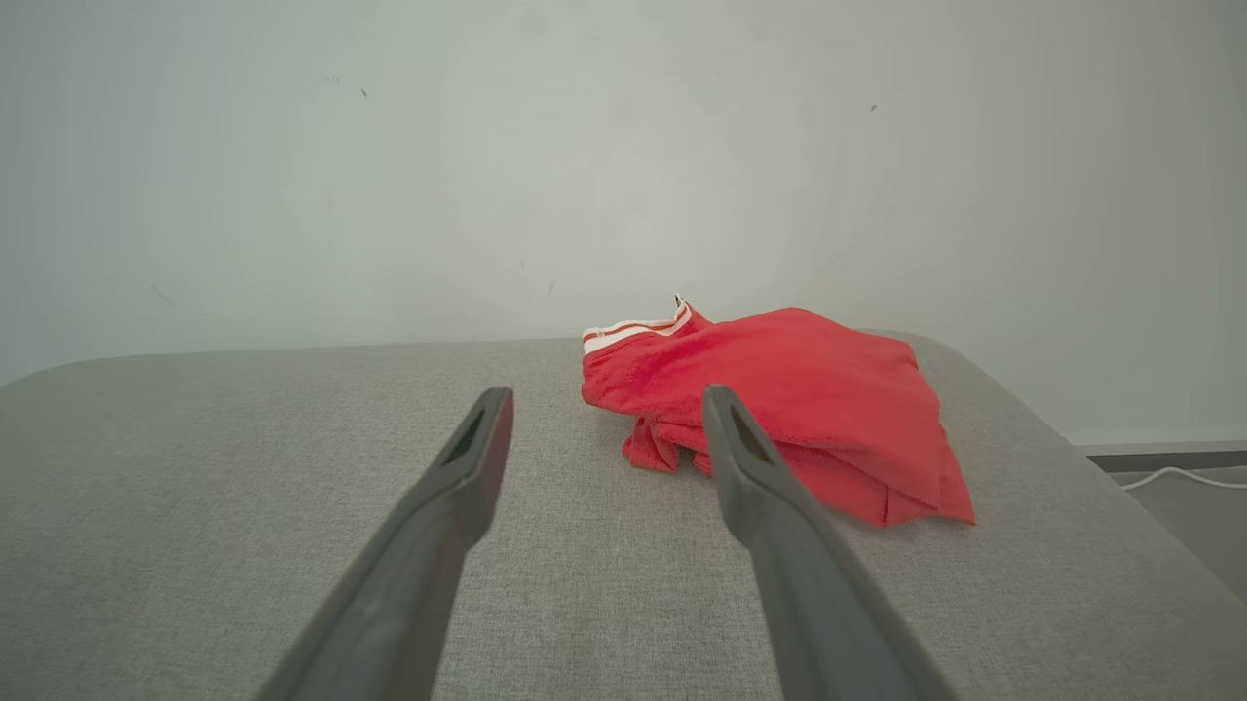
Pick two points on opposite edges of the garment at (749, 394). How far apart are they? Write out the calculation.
Actual size ≈ 20.9 cm
Endpoints: (586, 354), (947, 444)
Size in the image = √((947 − 586)² + (444 − 354)²) = 372 px
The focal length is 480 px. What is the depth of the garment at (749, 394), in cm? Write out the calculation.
Distance from the camera = focal length × actual size ÷ size in the image = 480 × 20.9 ÷ 372 = 27.0 cm
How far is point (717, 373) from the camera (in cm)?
27.0
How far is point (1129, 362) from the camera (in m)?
0.621
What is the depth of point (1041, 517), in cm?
26.7
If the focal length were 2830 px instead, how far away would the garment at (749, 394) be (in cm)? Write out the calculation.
Distance from the camera = focal length × actual size ÷ size in the image = 2830 × 20.9 ÷ 372 = 159.0 cm
